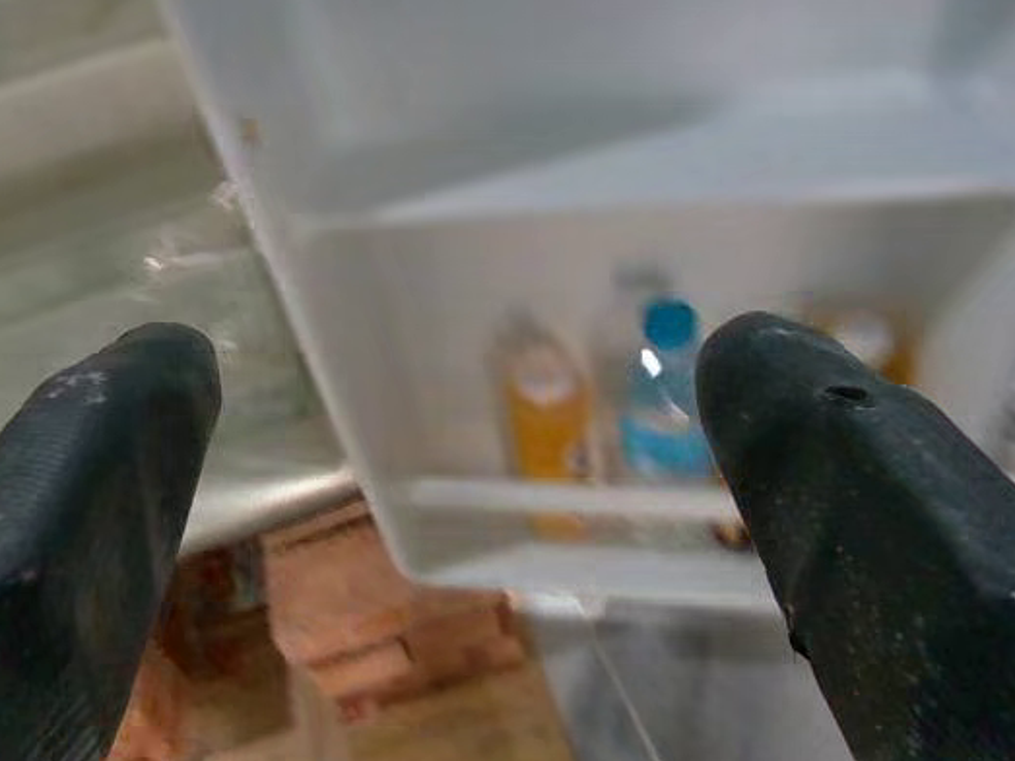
- Rotating the picture 90 degrees counterclockwise, which would sit farther left, the blue cap located at column 670, row 323 or the blue-capped bottle located at column 666, row 449? Return JSON.
- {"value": "the blue cap"}
- Which side edge of the image is the blue cap located at column 670, row 323 close to, left or right? Return JSON.
- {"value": "right"}
